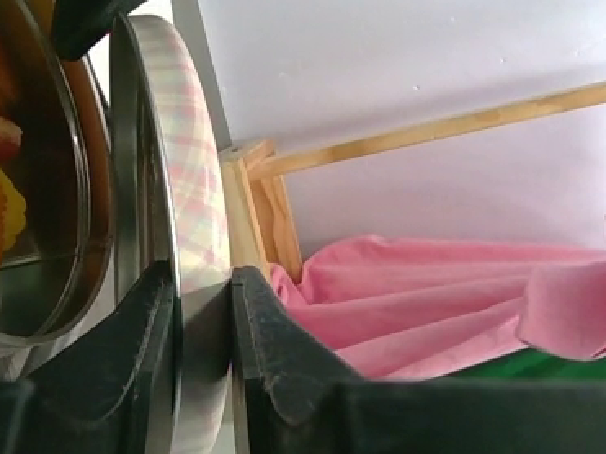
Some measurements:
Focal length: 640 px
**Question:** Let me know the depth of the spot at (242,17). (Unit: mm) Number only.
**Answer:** 784

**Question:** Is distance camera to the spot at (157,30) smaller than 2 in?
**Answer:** no

